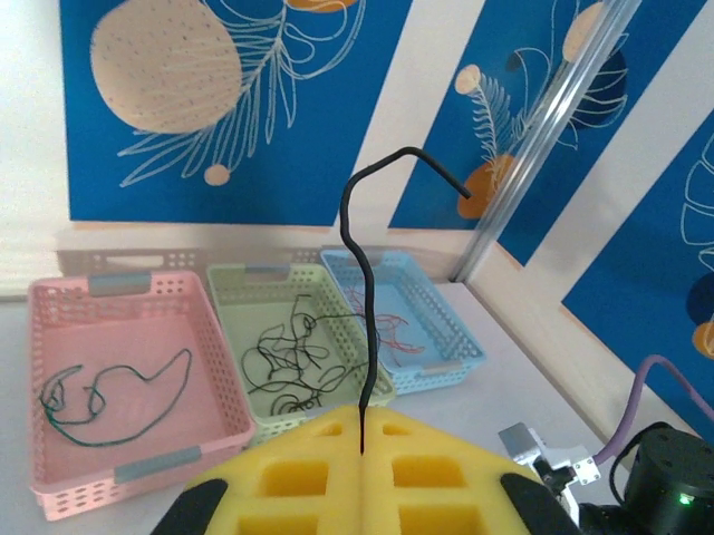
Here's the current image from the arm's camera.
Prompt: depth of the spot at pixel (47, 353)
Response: 565 millimetres.

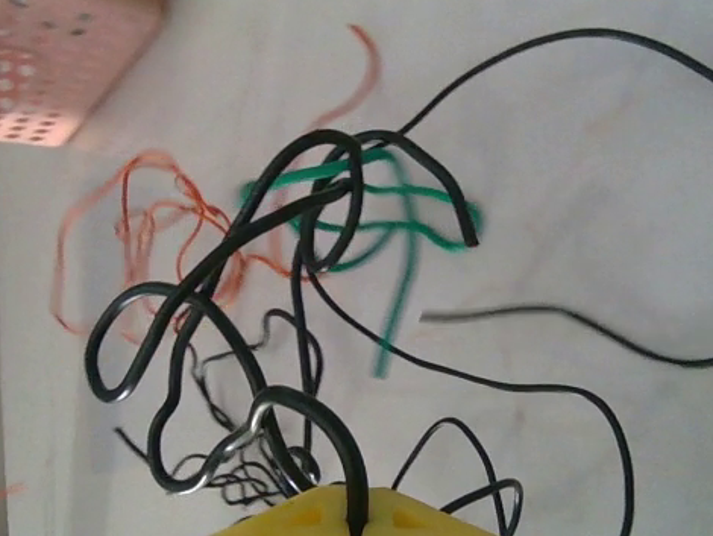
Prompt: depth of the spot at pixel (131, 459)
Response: 360 millimetres.

